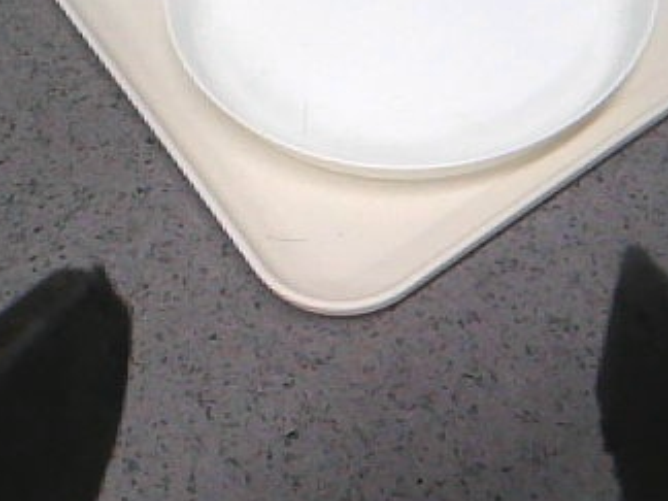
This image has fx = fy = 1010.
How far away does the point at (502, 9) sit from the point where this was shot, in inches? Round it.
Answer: 15 in
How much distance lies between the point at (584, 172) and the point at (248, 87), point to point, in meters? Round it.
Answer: 0.12 m
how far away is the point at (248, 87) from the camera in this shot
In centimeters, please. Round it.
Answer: 36 cm
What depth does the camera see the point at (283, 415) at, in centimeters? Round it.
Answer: 31 cm
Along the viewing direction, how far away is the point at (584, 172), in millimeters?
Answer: 342 mm
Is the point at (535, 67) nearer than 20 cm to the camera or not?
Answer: nope
